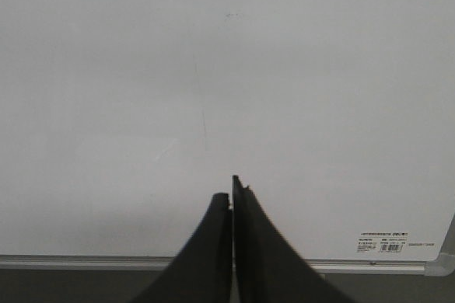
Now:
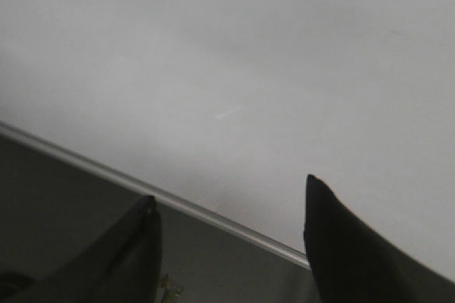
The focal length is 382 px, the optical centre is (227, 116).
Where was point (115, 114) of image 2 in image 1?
[5, 192]
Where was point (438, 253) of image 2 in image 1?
[369, 206]
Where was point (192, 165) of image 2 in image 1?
[107, 214]
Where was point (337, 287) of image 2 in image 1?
on the gripper
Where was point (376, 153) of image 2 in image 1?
[270, 133]
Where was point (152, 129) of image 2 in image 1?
[50, 192]
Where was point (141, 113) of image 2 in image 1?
[32, 180]
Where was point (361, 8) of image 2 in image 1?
[192, 2]
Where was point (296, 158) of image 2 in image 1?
[203, 166]
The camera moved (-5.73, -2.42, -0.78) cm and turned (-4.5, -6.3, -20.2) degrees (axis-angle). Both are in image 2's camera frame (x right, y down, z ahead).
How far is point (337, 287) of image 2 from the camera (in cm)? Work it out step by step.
In image 1: it moves with the camera, so can't triangulate
Estimated depth ≈ 9.0 cm
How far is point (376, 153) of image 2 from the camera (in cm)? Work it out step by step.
In image 1: (270, 133)
Lens distortion: small
Without the rotation = (270, 133) rotated by (4.5, 6.3, 20.2) degrees = (309, 125)
Parallax in x = 309 − 376 = -67 px
Pixels from centre = 309 − 227 = 82 px
Depth = (focal length × move right − pixels from centre × move ahead) ÷ parallax = (382 × (-5.73) − 82 × (-0.78)) ÷ (-67) = (-2188.86 − (-63.96)) ÷ (-67) = -2124.9 ÷ (-67) = 31.7 cm
